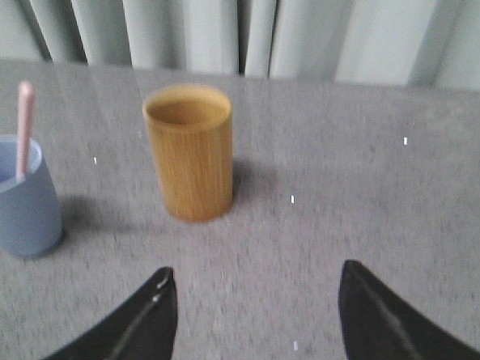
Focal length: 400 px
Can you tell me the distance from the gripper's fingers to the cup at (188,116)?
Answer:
32.2 cm.
